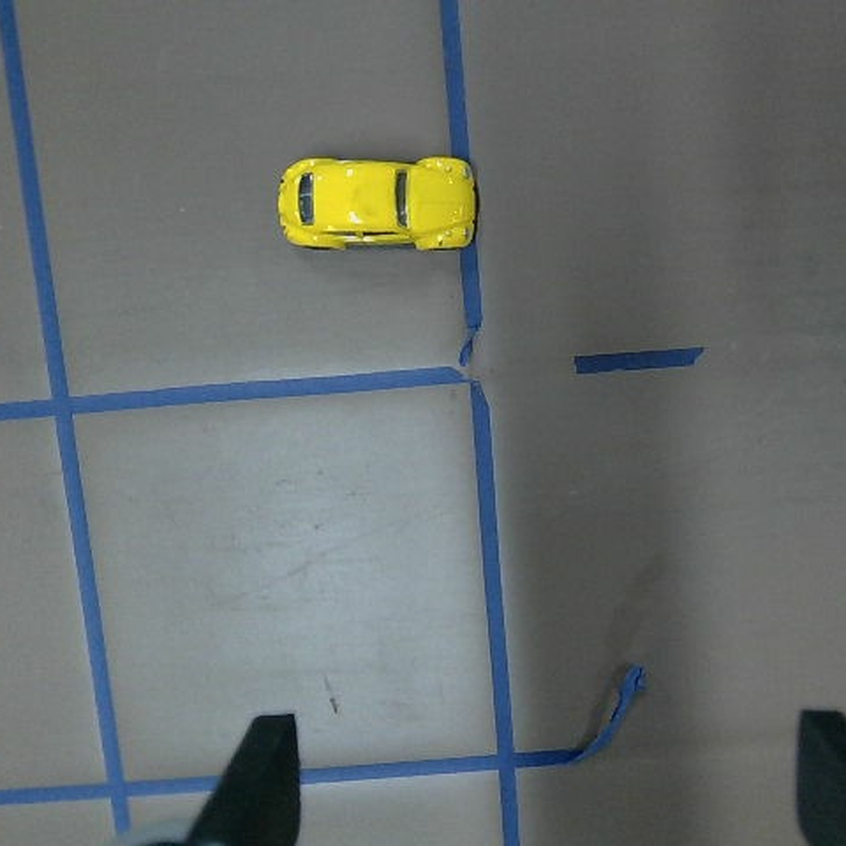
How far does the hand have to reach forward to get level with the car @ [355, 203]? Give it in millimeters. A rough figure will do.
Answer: 280mm
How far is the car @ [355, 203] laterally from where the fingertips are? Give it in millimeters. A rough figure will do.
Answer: left: 82mm
